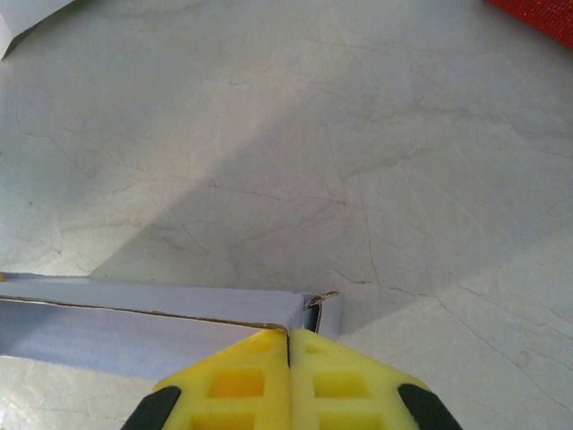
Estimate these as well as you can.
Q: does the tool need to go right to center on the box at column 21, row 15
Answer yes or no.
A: No
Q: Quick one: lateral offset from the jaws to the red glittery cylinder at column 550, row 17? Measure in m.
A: Right by 0.152 meters
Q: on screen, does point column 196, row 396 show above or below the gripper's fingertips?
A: Below
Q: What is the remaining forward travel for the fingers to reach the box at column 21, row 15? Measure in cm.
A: 28.2 centimeters
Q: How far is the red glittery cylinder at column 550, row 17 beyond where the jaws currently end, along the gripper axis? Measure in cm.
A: 16.5 centimeters
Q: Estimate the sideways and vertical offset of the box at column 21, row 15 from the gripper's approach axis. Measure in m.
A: Left by 0.231 meters, then up by 0.095 meters
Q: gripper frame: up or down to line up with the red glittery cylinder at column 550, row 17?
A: Up
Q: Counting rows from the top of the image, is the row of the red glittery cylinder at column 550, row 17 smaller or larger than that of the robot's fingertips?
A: Smaller
